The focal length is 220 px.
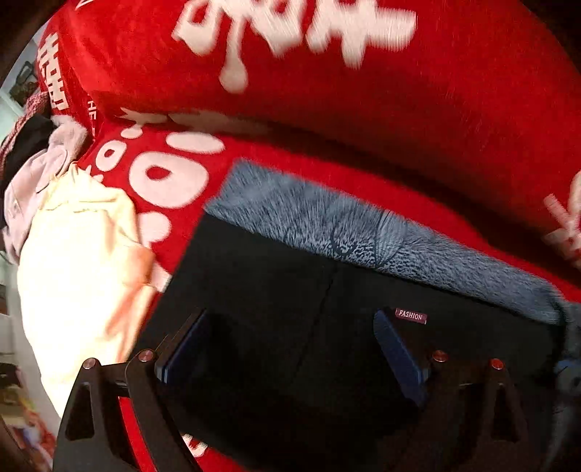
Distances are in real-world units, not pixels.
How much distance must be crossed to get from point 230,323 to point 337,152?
6.57 inches

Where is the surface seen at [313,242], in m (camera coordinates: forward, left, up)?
(0.122, -0.011, 0.003)

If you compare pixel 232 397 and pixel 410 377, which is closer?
pixel 410 377

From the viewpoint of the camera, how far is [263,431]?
91 millimetres

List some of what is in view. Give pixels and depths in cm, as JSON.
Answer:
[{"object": "black pants", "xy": [283, 290], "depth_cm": 11.9}, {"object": "red blanket", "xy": [399, 192], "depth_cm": 16.8}]

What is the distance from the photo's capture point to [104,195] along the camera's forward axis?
192 millimetres

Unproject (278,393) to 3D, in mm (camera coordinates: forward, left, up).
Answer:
(101, 8, -77)

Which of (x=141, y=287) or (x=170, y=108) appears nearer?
(x=141, y=287)

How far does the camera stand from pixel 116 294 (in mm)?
132

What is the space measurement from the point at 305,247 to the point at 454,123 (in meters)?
0.123

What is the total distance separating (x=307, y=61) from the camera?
10.4 centimetres

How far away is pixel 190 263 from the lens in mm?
132

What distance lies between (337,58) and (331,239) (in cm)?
11.1

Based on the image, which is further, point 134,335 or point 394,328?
point 134,335

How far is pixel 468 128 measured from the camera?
3.60 inches

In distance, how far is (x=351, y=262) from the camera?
0.386 feet

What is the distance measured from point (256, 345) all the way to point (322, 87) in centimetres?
16.1

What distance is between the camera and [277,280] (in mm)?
121
